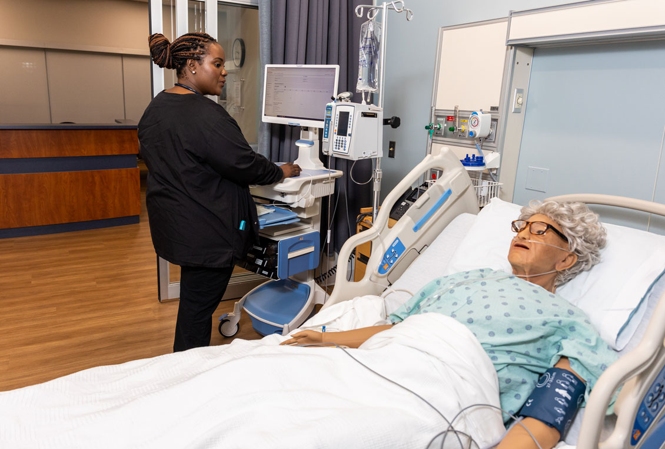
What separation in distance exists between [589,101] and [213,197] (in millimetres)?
1691

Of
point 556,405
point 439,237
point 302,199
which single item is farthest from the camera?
point 302,199

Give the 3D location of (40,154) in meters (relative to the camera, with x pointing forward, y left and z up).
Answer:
(3.83, 2.40, 0.57)

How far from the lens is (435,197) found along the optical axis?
1.90 metres

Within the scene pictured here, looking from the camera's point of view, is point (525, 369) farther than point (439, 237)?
No

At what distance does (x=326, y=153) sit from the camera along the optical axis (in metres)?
2.36

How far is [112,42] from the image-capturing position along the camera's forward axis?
22.0ft

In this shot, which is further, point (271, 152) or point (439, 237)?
point (271, 152)

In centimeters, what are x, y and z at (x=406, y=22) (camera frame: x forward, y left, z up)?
(299, -47, 130)

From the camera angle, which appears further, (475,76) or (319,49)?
(319,49)

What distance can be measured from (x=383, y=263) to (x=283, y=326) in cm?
77

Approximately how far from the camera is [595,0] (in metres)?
1.75

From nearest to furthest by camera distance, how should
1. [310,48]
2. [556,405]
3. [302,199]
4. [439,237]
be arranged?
[556,405], [439,237], [302,199], [310,48]

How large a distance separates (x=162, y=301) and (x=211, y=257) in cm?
124

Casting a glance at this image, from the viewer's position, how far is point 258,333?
2582 mm

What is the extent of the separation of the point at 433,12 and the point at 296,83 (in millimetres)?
956

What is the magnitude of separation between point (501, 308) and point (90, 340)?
6.90 feet

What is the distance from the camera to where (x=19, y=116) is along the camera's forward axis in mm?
6320

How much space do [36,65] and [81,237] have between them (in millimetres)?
3685

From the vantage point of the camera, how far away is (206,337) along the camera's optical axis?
2.01m

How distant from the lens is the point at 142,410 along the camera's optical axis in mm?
915

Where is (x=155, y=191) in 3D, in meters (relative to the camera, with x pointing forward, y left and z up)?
(1.84, 0.70, 0.13)

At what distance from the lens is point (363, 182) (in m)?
3.18
